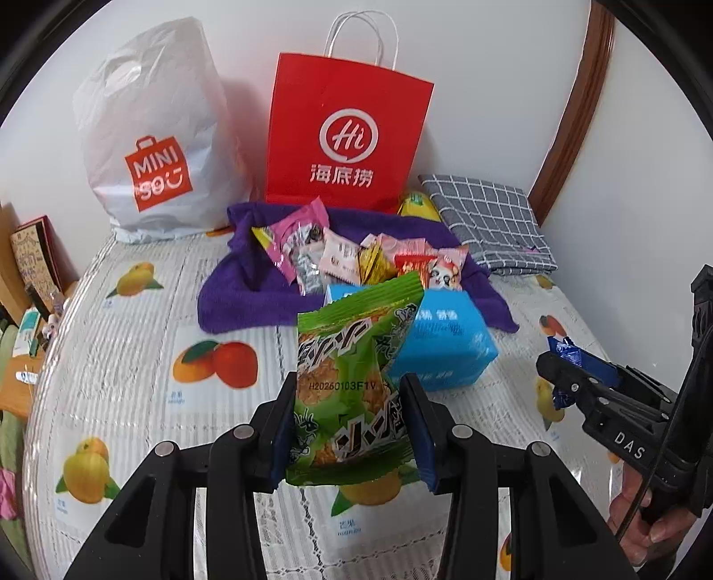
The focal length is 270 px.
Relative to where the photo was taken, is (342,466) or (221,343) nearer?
(342,466)

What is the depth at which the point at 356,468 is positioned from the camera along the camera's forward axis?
0.090 meters

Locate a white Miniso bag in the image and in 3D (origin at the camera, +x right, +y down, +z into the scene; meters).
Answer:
(152, 134), at (-0.242, -0.213, 0.216)

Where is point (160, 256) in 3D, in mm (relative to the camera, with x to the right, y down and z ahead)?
(-264, -74, 310)

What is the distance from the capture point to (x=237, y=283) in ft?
0.839

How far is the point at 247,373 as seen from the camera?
0.749ft

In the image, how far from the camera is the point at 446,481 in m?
0.061

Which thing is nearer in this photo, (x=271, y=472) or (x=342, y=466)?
(x=271, y=472)

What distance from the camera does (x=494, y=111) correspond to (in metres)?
0.418

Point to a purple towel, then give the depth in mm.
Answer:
(249, 294), 245 mm

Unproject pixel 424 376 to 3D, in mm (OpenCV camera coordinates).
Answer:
(65, 59, 229)

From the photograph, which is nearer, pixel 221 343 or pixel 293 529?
pixel 293 529

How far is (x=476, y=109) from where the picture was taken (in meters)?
0.415

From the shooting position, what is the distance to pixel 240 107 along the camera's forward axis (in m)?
0.335

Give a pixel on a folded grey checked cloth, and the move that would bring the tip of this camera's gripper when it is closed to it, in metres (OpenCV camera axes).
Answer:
(490, 213), offset (0.305, -0.243, 0.385)

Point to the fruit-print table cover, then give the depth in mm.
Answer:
(133, 383), 187 mm

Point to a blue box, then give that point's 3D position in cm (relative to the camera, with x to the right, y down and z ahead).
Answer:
(446,348), at (8.0, 3.2, 21.9)

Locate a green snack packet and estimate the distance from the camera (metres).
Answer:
[352, 379], 0.086 metres

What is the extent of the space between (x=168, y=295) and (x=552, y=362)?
0.371 metres

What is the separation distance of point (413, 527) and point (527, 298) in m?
0.423

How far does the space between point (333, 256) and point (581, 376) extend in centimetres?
25.4

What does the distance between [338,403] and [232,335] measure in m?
0.201

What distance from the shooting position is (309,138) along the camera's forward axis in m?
0.326
